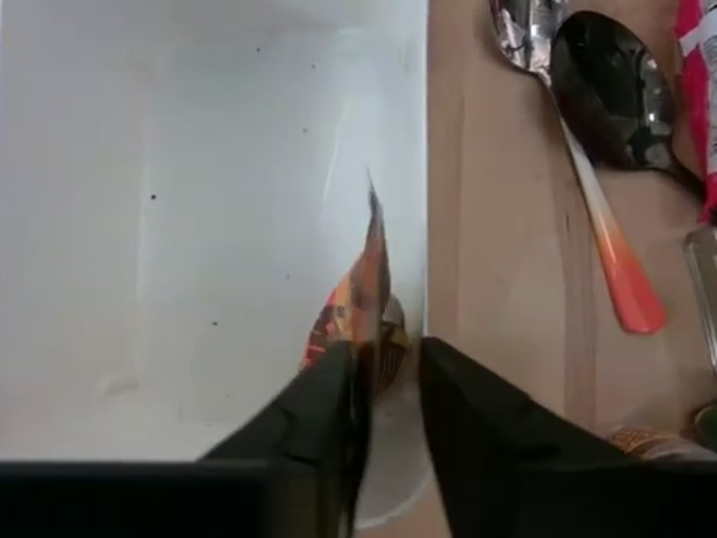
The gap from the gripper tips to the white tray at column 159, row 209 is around 15.7 centimetres.
